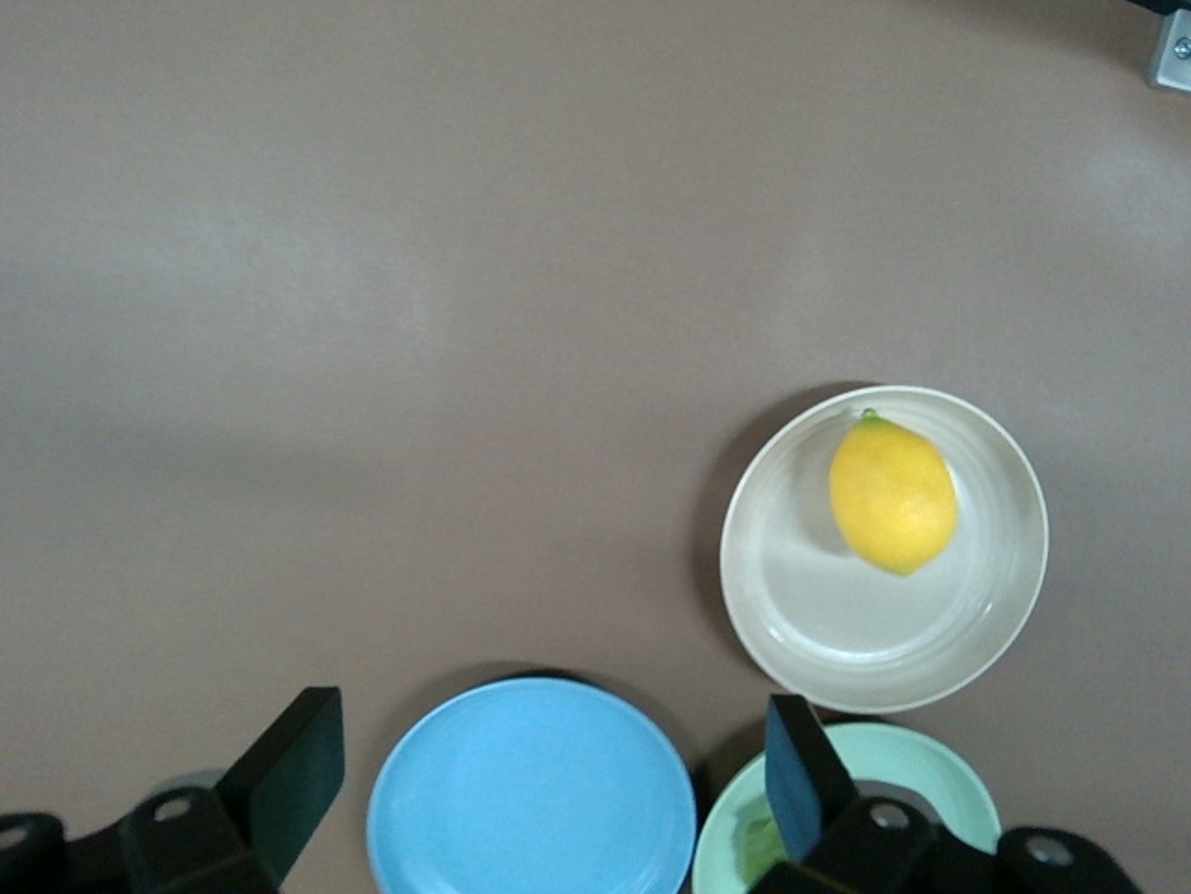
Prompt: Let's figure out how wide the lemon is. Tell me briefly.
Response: 2.8 in

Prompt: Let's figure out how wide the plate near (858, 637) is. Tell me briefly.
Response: 7.7 in

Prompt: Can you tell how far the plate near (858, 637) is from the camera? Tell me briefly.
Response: About 17.5 in from the camera.

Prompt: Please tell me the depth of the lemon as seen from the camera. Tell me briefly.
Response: It's about 14.8 in away.

